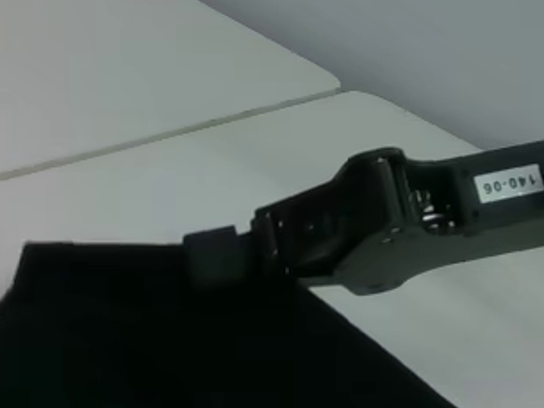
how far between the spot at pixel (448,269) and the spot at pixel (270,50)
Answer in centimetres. 32.4
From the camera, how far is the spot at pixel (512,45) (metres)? 0.843
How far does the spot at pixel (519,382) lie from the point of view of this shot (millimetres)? 527
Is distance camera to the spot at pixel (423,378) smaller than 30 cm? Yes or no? No.
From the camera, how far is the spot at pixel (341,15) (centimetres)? 89.7
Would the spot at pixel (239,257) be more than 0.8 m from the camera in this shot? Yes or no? No.
